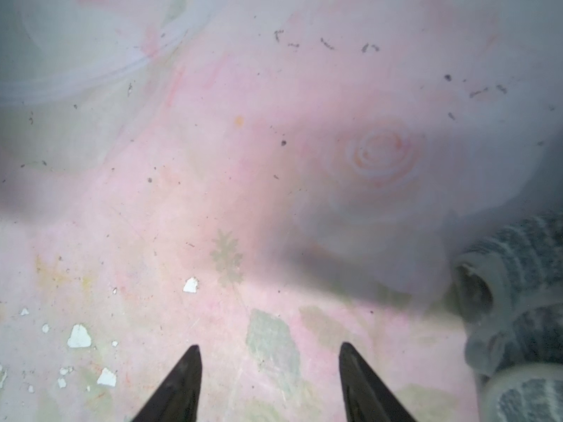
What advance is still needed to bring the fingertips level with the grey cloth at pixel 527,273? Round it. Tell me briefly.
The approach-axis offset between the TCP and the grey cloth at pixel 527,273 is 3 centimetres.
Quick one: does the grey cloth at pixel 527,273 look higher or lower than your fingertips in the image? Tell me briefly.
The grey cloth at pixel 527,273 is higher in the image.
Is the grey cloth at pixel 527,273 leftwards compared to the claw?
No
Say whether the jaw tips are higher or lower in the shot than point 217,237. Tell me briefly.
In the shot, the jaw tips appear lower than point 217,237.
